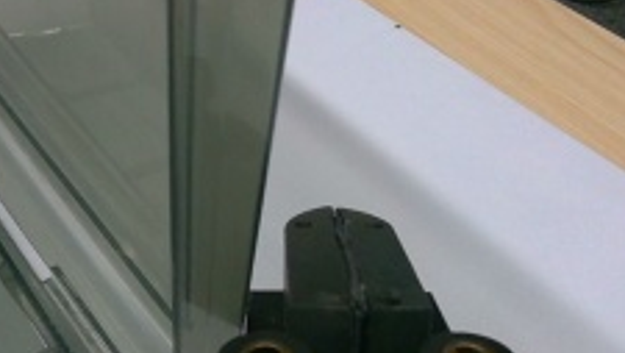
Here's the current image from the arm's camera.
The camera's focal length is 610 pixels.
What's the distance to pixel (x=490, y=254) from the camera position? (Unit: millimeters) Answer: 182
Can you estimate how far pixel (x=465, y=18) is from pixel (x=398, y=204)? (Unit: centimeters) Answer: 13.9
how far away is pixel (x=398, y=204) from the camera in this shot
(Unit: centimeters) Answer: 19.2
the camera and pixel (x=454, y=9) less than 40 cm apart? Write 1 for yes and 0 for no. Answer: 1
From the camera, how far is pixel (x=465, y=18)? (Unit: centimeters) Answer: 29.4
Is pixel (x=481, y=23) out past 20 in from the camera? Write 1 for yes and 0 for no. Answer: 0
